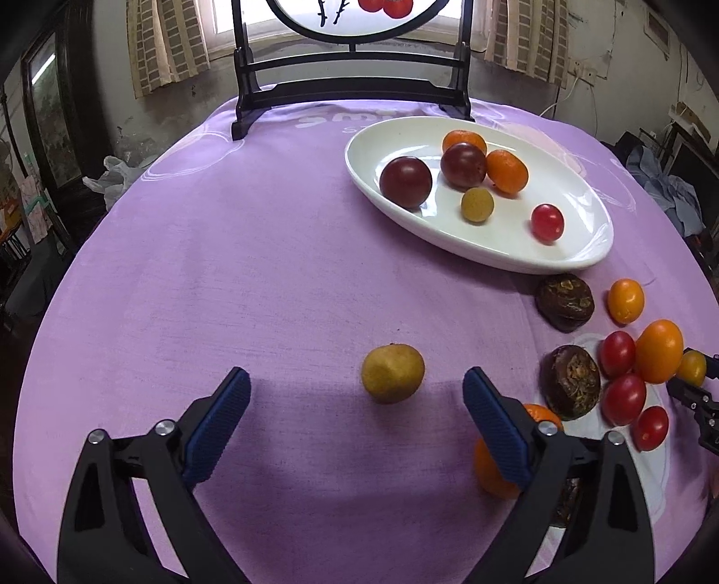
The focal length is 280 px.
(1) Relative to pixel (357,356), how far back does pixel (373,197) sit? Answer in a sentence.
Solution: In this image, pixel (373,197) is behind pixel (357,356) by roughly 2.8 centimetres.
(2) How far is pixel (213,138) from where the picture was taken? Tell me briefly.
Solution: Looking through the camera, pixel (213,138) is about 32.3 centimetres away.
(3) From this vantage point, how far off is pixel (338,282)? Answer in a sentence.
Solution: In this image, the depth of pixel (338,282) is roughly 16.4 centimetres.
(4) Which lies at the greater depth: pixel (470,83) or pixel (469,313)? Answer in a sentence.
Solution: In terms of distance to the camera, between pixel (470,83) and pixel (469,313) the larger belongs to pixel (470,83).
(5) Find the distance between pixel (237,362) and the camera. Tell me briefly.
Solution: From the lens, pixel (237,362) is about 13.3 centimetres away.
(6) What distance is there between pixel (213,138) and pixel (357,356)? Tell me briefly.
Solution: The straight-line distance between pixel (213,138) and pixel (357,356) is 38.8 centimetres.
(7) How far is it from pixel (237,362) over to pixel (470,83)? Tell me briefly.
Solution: Pixel (237,362) and pixel (470,83) sit about 115.9 centimetres from each other.
